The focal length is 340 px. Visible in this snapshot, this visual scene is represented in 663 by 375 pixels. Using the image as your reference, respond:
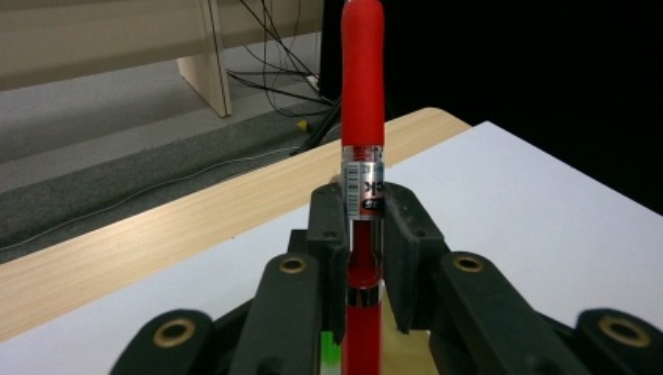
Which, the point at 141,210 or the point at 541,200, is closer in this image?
the point at 541,200

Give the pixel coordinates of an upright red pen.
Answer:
(361, 141)

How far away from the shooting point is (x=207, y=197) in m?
0.381

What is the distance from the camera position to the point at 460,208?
0.364m

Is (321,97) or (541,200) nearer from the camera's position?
(541,200)

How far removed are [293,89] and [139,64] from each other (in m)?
0.837

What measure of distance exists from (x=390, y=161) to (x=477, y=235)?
0.505 ft

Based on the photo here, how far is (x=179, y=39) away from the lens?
1.371 metres

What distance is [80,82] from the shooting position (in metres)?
1.879

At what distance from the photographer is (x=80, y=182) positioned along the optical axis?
4.293 feet

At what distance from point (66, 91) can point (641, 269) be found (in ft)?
7.651

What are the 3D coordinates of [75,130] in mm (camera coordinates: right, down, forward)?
(-1173, -264, 1544)

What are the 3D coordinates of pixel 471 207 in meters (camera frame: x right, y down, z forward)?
(0.151, 0.021, 0.366)

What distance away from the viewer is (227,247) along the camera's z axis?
0.309 meters

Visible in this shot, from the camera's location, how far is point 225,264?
0.971 feet

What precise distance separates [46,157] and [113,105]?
1.453ft

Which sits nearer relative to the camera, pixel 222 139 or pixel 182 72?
pixel 222 139

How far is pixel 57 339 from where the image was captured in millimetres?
241
